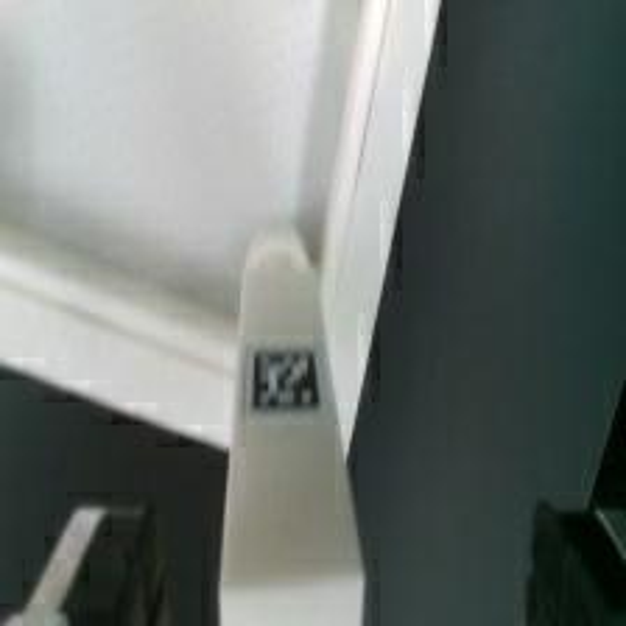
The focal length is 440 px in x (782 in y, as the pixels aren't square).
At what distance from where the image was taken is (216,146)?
21.7 centimetres

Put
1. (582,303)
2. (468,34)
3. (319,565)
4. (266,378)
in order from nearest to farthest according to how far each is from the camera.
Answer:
(319,565)
(266,378)
(468,34)
(582,303)

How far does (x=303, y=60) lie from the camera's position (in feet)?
0.70

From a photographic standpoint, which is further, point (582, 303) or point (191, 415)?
point (582, 303)

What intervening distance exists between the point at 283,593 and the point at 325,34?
16.1 centimetres

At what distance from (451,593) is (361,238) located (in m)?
0.15

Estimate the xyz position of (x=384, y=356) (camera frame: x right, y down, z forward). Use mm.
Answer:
(37, 15, 248)

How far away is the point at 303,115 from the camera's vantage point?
21.9cm

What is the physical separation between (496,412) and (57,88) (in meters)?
0.25

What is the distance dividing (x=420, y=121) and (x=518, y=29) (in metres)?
0.06

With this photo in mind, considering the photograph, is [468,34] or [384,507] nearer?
[468,34]

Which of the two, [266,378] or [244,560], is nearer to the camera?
[244,560]

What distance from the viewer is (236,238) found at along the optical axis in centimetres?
22.5

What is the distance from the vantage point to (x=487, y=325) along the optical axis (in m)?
0.25

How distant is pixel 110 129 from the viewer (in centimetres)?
21.0

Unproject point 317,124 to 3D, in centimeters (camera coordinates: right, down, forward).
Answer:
(0.0, -5.2, 22.0)

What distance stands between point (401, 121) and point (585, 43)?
11.2 cm

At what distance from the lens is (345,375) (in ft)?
0.71

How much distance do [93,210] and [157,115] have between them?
41mm

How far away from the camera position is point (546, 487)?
27.6 centimetres

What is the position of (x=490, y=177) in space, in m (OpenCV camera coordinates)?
(0.093, -0.039, 0.238)

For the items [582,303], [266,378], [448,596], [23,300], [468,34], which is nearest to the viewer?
[266,378]

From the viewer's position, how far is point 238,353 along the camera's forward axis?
0.15m
